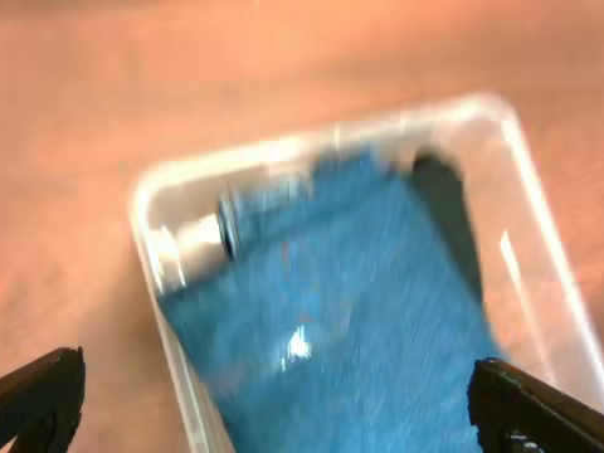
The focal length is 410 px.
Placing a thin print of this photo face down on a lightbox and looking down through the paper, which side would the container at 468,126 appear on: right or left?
left

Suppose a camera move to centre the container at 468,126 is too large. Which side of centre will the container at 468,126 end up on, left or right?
left

